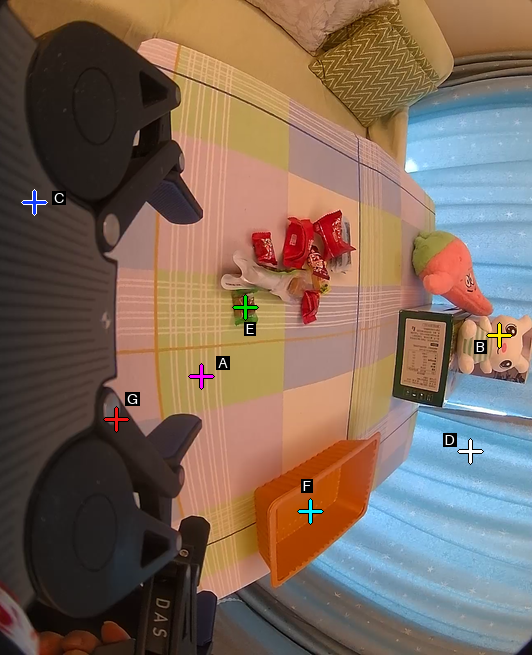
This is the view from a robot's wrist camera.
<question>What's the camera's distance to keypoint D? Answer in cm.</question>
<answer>75.1 cm</answer>
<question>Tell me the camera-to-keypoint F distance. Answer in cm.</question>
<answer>49.6 cm</answer>
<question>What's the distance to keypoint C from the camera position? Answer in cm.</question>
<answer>3.7 cm</answer>
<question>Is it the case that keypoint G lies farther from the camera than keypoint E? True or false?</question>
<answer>False</answer>
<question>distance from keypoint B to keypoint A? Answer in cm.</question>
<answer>57.4 cm</answer>
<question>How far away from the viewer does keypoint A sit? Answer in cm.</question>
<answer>31.9 cm</answer>
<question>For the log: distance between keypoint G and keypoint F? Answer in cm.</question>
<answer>56.3 cm</answer>
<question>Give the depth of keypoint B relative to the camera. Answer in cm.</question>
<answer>50.5 cm</answer>
